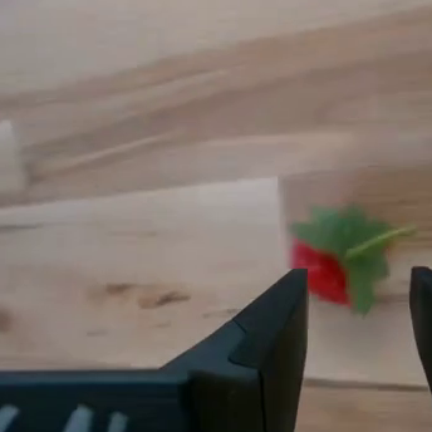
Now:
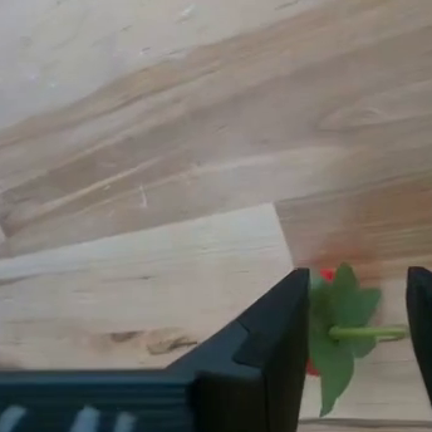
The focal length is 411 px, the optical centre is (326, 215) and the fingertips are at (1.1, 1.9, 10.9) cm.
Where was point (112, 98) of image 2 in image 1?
[154, 74]
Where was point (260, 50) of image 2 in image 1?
[287, 51]
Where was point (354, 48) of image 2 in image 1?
[365, 59]
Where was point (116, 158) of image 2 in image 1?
[147, 124]
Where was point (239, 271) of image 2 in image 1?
[235, 234]
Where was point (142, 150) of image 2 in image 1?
[171, 120]
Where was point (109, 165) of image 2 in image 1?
[140, 129]
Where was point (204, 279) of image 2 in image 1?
[203, 239]
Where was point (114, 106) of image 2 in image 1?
[155, 80]
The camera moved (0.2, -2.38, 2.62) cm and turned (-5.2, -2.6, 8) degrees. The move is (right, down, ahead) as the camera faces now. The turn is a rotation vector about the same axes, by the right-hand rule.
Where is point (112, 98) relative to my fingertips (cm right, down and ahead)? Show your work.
In image 1: (154, 74)
Lens distortion: small
Without the rotation = (154, 74) rotated by (5.2, 2.6, -8) degrees = (150, 59)
Shift in y = 59 − 98 = -39 px
Pixels from centre = 59 − 215 = -156 px
Depth = (focal length × move down − pixels from centre × move ahead) ÷ shift = (411 × (-2.38) − (-156) × 2.62) ÷ (-39) = (-978.18 − (-408.72)) ÷ (-39) = -569.46 ÷ (-39) = 14.6 cm
Right of the camera = (x − centre x) × depth ÷ focal length = (112 − 326) × 14.6 ÷ 411 = -7.6 cm
Down from the camera = (y − centre y) × depth ÷ focal length = (98 − 215) × 14.6 ÷ 411 = -4.2 cm
From the fingertips = (right, down, depth) − fingertips = (-7.6, -4.2, 14.6) − (1.1, 1.9, 10.9) = (-8.7, -6.1, 3.7) cm
Is that point where the fingertips would close? no
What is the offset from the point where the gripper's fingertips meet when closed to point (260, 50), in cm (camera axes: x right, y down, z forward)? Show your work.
In image 1: (287, 51)
Lens distortion: small
Without the rotation = (287, 51) rotated by (5.2, 2.6, -8) degrees = (279, 13)
Shift in y = 13 − 50 = -37 px
Pixels from centre = 13 − 215 = -202 px
Depth = (focal length × move down − pixels from centre × move ahead) ÷ shift = (411 × (-2.38) − (-202) × 2.62) ÷ (-37) = (-978.18 − (-529.24)) ÷ (-37) = -448.94 ÷ (-37) = 12.1 cm
Right of the camera = (x − centre x) × depth ÷ focal length = (260 − 326) × 12.1 ÷ 411 = -1.9 cm
Down from the camera = (y − centre y) × depth ÷ focal length = (50 − 215) × 12.1 ÷ 411 = -4.9 cm
From the fingertips = (right, down, depth) − fingertips = (-1.9, -4.9, 12.1) − (1.1, 1.9, 10.9) = (-3.0, -6.8, 1.2) cm
Is that point where the fingertips would close? no
